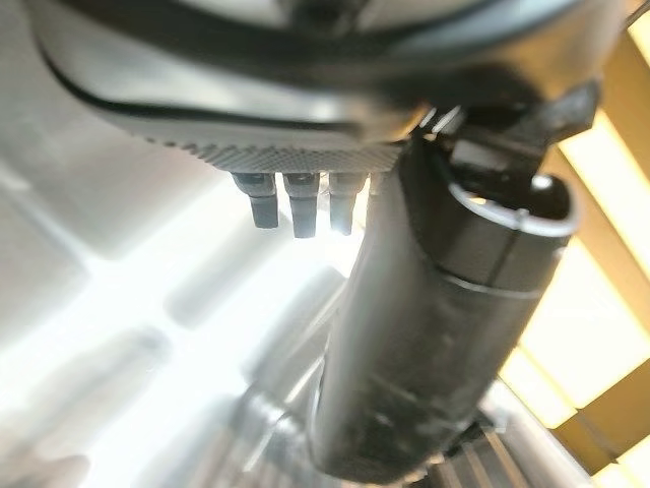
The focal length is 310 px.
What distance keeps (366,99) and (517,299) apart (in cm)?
4.0

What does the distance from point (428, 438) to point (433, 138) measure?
0.06 m

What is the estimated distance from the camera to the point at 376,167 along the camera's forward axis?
0.265 ft

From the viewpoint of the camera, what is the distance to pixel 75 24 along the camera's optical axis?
0.04 metres

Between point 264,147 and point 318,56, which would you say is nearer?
point 318,56

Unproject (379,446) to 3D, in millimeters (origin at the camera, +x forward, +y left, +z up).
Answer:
(69, -9, -42)

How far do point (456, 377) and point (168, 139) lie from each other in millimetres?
73

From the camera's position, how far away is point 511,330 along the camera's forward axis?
0.168 ft

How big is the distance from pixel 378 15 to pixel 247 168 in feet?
0.17

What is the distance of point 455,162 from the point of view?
0.06 meters

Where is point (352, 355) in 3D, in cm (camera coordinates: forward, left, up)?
(6.5, -0.3, -2.0)

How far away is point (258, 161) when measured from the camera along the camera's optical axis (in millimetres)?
78

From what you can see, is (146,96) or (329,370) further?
(329,370)

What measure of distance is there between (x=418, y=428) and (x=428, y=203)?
4.7cm

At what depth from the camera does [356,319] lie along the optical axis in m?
0.06

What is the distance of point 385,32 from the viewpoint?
0.134 ft

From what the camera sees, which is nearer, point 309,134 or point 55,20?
point 55,20

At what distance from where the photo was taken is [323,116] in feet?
0.18

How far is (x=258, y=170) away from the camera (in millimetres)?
85

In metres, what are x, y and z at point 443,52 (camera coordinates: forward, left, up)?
(0.043, -0.014, 0.028)

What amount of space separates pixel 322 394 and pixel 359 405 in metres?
0.02
